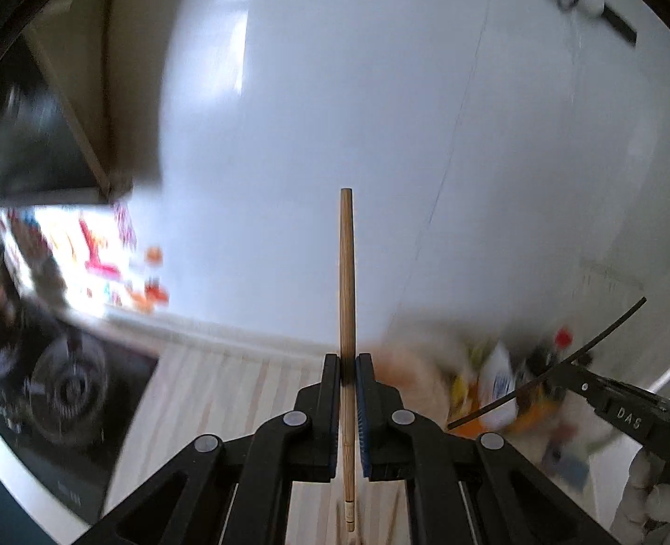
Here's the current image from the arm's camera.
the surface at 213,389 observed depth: 18 inches
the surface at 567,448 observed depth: 15 inches
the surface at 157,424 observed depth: 15 inches
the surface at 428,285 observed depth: 15 inches
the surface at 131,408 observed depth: 15 inches
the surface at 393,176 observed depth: 12 inches
